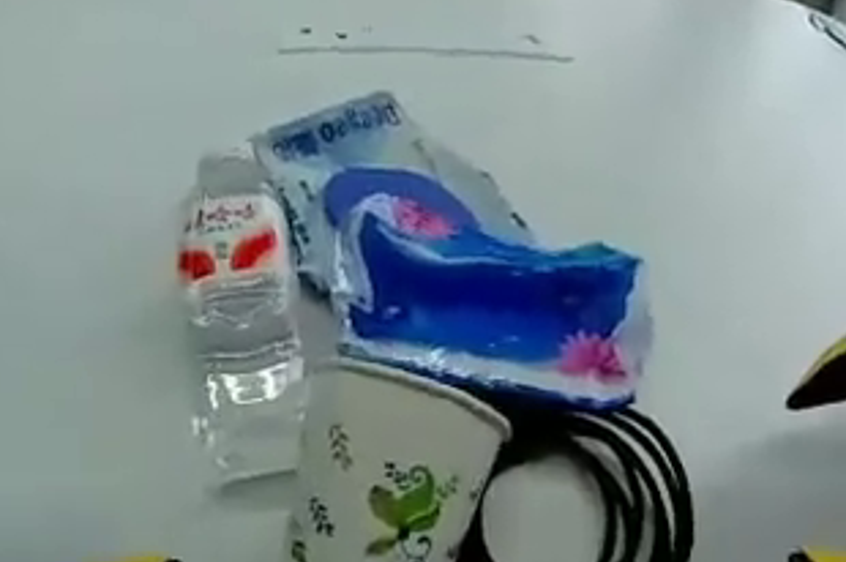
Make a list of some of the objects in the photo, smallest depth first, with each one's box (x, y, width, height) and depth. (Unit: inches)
clear plastic bottle: [177, 156, 129, 327]; 8.4 in
blue tissue pack: [254, 93, 396, 316]; 9.9 in
light blue plastic packet: [251, 93, 278, 199]; 13.0 in

